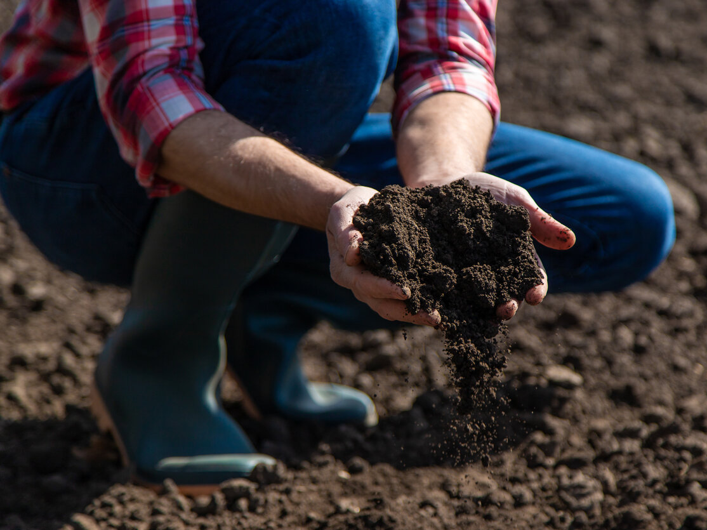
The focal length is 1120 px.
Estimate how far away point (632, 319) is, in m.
1.49
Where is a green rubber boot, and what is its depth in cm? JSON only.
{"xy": [183, 344], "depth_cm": 117.6}
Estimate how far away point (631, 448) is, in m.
1.23
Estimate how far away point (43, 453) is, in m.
1.21
